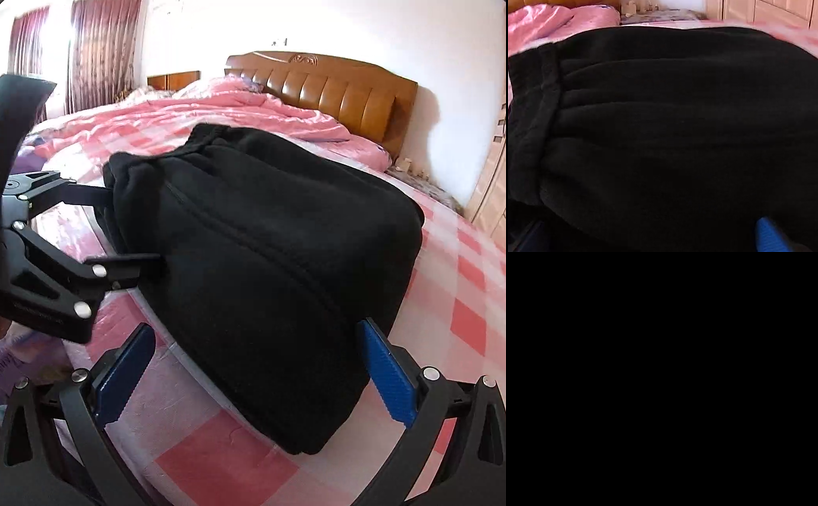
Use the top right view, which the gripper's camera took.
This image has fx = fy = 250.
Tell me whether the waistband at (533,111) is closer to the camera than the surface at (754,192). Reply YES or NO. NO.
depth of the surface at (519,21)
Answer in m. Close to 1.12m.
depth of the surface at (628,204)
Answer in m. Looks like 0.09m.
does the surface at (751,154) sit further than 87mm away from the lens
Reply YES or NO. YES.
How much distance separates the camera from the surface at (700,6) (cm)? Somewhere near 174cm.
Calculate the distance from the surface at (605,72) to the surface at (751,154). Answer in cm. I get 11cm.
